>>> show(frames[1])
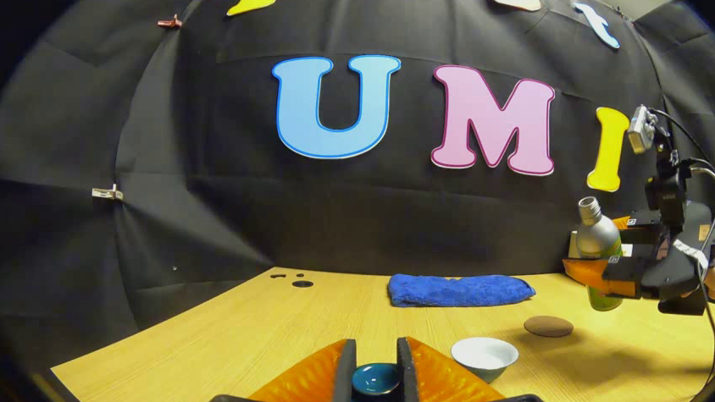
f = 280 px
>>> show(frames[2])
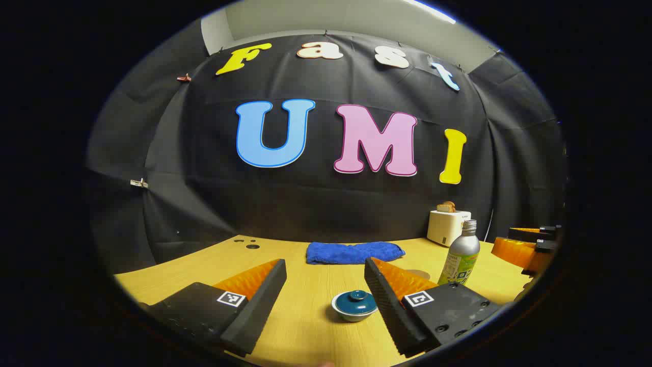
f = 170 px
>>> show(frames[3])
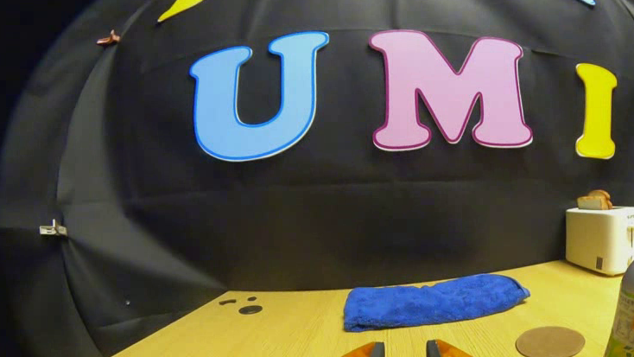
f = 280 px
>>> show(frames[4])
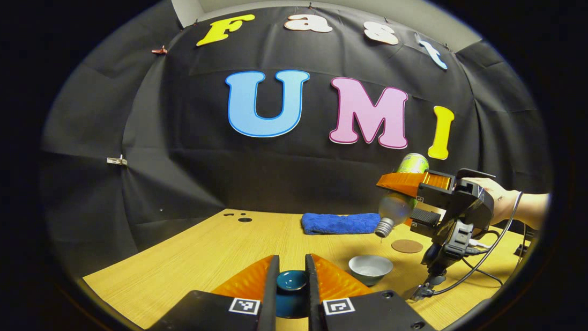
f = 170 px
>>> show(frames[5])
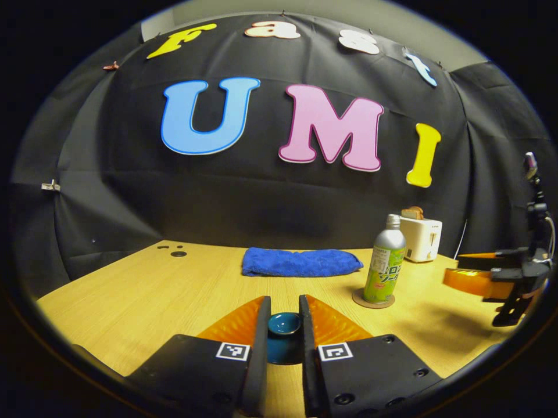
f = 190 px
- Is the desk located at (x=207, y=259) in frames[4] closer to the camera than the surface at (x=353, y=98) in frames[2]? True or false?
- True.
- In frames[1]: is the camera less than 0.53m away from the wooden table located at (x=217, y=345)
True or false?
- True.
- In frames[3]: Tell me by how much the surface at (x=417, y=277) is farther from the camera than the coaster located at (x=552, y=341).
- 0.36m.
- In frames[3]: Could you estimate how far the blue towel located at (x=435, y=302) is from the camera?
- 0.38m.
